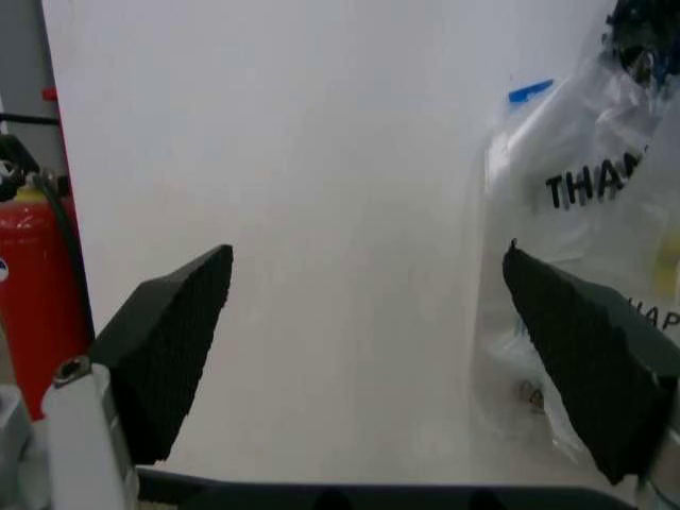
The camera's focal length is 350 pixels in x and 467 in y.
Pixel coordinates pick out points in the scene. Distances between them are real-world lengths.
The distance of the spot at pixel (468, 125) from the spot at pixel (338, 149) is about 17.1 cm.
Of the spot at pixel (100, 277) and the spot at pixel (520, 55), the more remote from the camera is the spot at pixel (100, 277).
The z-distance from the camera to the spot at pixel (342, 319) is 51.9 cm.
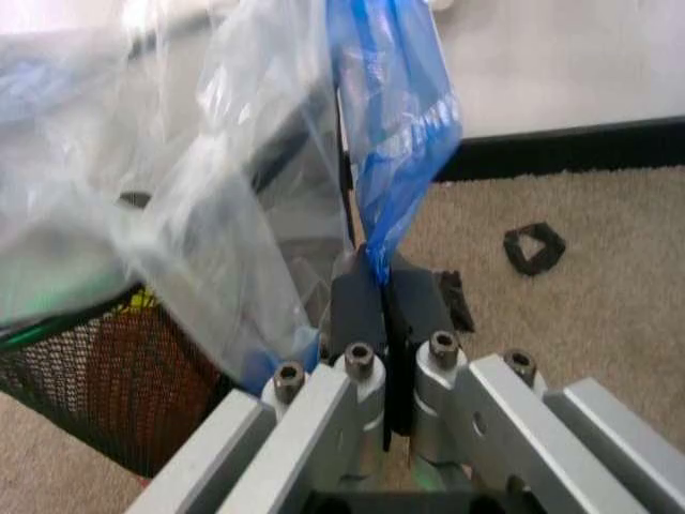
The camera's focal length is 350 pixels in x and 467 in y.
The distance of the spot at pixel (603, 183) from the spot at pixel (672, 125) is about 8.1 cm.
Of the spot at pixel (603, 183) and the spot at pixel (623, 300), the more remote from the camera is the spot at pixel (603, 183).
The z-distance from the camera to the spot at pixel (672, 125) is 41.0 cm.
